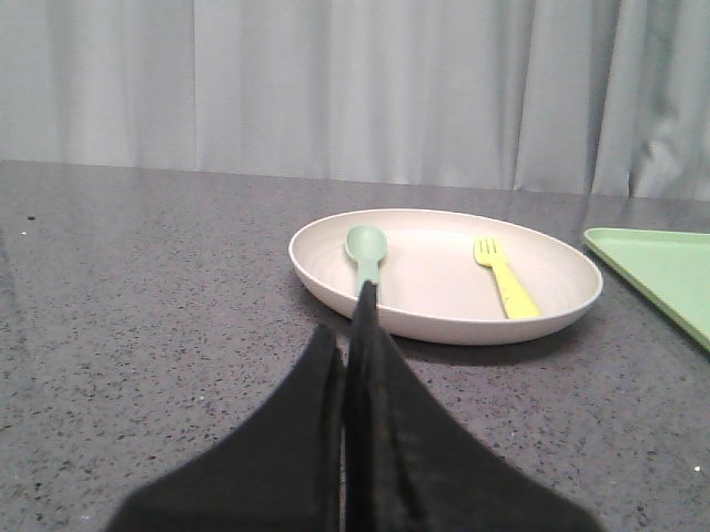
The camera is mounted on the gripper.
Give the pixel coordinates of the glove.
I don't see any glove in this image.

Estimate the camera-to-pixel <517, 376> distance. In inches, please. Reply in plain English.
From where the picture was taken, pixel <517, 376> is about 12.3 inches away.

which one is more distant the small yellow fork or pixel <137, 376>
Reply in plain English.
Between the small yellow fork and pixel <137, 376>, the one lying at greater depth is the small yellow fork.

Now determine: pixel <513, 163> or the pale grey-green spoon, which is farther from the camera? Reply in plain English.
Depth comparison of pixel <513, 163> and the pale grey-green spoon: the farther is pixel <513, 163>.

